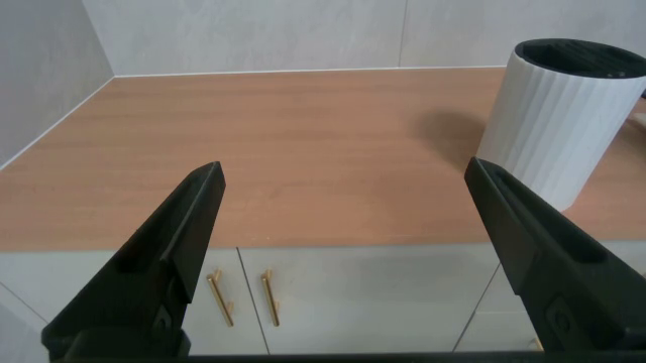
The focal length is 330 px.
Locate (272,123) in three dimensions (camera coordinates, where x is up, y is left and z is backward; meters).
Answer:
(0.129, 0.100, -0.681)

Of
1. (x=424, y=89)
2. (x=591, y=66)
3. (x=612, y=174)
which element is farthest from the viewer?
(x=424, y=89)

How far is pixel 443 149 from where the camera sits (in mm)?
592

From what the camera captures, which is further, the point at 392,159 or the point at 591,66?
the point at 392,159

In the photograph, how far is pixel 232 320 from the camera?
2.017 feet

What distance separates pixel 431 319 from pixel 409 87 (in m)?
0.535

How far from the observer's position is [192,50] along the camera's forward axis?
868mm

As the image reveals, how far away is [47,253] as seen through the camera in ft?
1.483

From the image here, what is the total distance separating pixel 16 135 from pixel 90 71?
270 mm

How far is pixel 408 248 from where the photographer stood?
46.8cm

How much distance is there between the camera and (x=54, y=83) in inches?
27.83

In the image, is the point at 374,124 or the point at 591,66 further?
the point at 374,124

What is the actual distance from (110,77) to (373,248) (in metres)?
0.866

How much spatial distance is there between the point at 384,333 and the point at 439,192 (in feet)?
1.128

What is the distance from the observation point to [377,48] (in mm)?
876

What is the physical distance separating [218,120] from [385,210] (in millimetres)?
420

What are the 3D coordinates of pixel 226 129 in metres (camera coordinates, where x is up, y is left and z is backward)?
(0.114, 0.190, -0.667)

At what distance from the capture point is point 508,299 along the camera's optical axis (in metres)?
0.590

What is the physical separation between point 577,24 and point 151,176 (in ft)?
3.540

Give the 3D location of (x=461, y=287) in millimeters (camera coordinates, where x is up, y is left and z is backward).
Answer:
(-173, -239, -553)

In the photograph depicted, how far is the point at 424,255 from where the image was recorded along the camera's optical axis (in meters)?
0.484

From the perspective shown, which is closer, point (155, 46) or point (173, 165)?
point (173, 165)

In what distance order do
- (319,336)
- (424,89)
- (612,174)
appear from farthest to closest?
(424,89)
(319,336)
(612,174)
